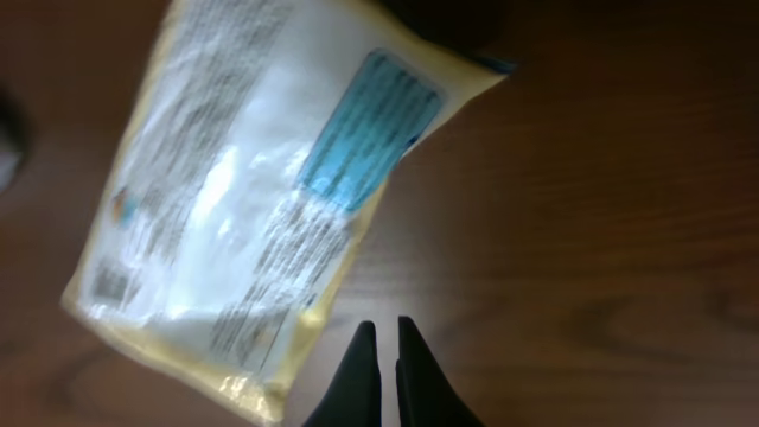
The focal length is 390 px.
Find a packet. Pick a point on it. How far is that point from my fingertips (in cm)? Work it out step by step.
Where the fingertips would meet: pixel (375, 353), depth: about 9.5 cm
Packet: pixel (299, 89), depth: about 17.5 cm
Ahead = object depth - fingertip depth = 17.5 - 9.5 = 8.0 cm
Right of the fingertips: about -3.5 cm
Down from the fingertips: about -9.0 cm
Distance = sqrt(ahead^2 + right^2 + down^2) = sqrt(8.0^2 + (-3.5)^2 + (-9.0)^2) = 12.5 cm
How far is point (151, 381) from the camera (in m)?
0.238
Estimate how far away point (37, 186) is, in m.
0.196
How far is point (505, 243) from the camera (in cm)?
21.1
